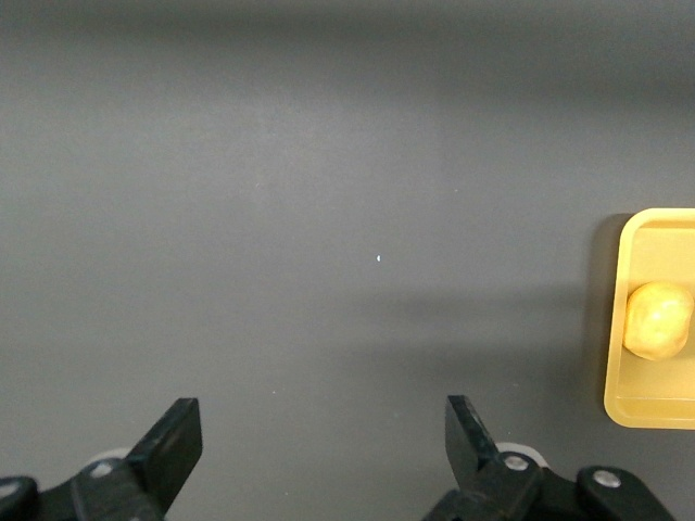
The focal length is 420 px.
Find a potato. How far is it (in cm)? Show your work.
Position in the image: (658, 321)
Edges: (653, 359), (664, 281)
Size in the image = sqrt((664 - 653)**2 + (359 - 281)**2) = 79 px
Real size ~ 9.0 cm
Distance = focal length * real size / size in the image = 420 * 9.0 / 79 = 47.8 cm
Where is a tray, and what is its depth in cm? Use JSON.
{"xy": [619, 407], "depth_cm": 50.7}
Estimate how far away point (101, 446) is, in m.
0.564
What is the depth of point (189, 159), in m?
0.504
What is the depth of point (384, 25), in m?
0.475
